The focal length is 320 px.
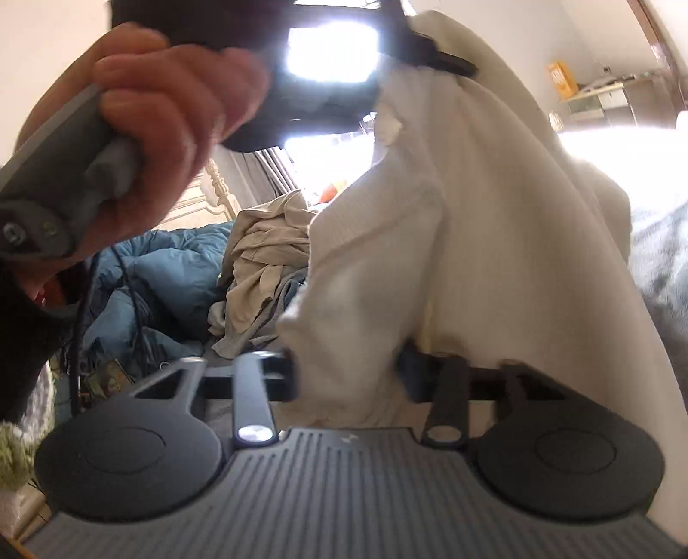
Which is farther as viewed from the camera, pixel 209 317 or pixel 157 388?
pixel 209 317

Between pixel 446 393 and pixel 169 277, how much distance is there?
930mm

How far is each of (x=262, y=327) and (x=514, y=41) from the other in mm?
2536

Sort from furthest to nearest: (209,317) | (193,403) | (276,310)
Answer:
(209,317), (276,310), (193,403)

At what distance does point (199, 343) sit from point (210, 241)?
38.7cm

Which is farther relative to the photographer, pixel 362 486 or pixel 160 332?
pixel 160 332

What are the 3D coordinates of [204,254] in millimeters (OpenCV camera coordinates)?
(-469, -36, 961)

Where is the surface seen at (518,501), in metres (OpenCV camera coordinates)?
(0.027, 0.037, 0.035)

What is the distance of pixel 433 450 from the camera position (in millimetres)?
51

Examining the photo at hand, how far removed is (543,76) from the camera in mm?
1751

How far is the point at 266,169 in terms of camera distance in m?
2.30

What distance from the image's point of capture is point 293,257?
72.0cm

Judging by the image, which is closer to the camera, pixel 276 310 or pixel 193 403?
pixel 193 403

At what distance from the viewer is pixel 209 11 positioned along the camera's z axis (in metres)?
0.08

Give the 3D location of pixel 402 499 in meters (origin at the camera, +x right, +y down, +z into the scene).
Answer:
(0.008, 0.036, 0.040)

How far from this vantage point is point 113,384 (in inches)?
15.86

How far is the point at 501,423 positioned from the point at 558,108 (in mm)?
2601

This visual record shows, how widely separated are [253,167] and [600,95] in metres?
2.54

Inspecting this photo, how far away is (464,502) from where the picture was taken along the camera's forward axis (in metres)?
0.04

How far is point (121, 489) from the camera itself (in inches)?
1.29

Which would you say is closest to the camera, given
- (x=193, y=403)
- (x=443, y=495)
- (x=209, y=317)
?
(x=443, y=495)

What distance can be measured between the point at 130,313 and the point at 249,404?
2.815ft

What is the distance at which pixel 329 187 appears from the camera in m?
2.55
